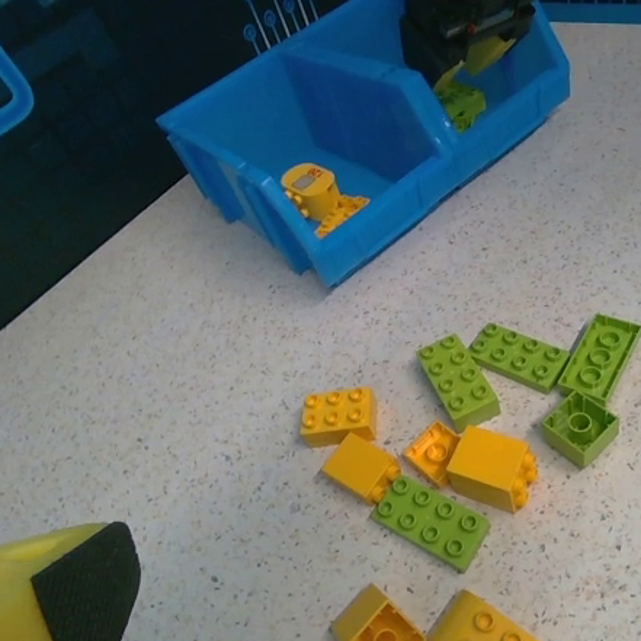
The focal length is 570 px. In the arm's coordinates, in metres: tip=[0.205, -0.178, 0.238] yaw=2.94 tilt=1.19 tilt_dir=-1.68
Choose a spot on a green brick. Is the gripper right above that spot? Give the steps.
Green brick: at (429, 519)
Going straight down, the gripper lands: below the picture
Error right in the picture ≈ -0.038 m
Error up in the picture ≈ 0.103 m
Picture right, in the arm's axes = (cos(yaw), sin(yaw)) = (cos(2.94), sin(2.94)) = (-0.980, 0.200)
Picture up, in the arm's axes = (-sin(yaw), cos(yaw)) = (-0.200, -0.980)
Move = error right × picture right + error up × picture up = -0.038 × (-0.980, 0.200) + 0.103 × (-0.200, -0.980) = (0.017, -0.109) m
Target = tip + move = (0.205, -0.178) + (0.017, -0.109) = (0.222, -0.287) m
Distance to move = √(0.017² + (-0.109)²) = 0.110 m
Lined up (within 0.02 m)? 0.110 ≥ 0.02, so no
